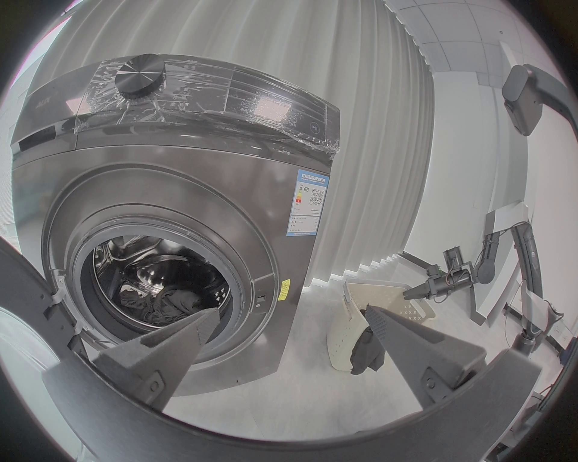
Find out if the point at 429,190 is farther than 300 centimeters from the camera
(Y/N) N
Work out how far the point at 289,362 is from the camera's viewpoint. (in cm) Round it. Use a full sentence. Looking through the camera, the point at 289,362 is about 54 centimeters away.
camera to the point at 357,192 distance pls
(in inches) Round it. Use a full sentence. The point at 357,192 lies at roughly 40 inches from the camera.
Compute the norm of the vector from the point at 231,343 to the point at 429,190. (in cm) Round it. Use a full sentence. The direct distance between the point at 231,343 and the point at 429,190 works out to 249 centimeters.
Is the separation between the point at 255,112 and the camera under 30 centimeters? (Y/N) Y
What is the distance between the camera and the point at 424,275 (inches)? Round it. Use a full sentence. Along the camera's viewing axis, the point at 424,275 is 58 inches out.
